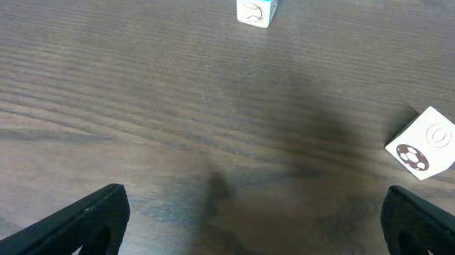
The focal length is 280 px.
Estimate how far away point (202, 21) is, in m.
0.249
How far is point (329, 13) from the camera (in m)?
0.258
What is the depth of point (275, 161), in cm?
18.8
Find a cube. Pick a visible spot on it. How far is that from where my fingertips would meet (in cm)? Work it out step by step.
Where the fingertips would meet: at (250, 199), depth ~ 9.5 cm
Cube: at (430, 143), depth ~ 16.6 cm
Forward = object depth - fingertip depth = 16.6 - 9.5 = 7.1 cm
Right of the fingertips ~ 10.8 cm
Down from the fingertips ~ -0.8 cm
Distance = sqrt(forward**2 + right**2 + down**2) = sqrt(7.1**2 + 10.8**2 + (-0.8)**2) = 12.9 cm
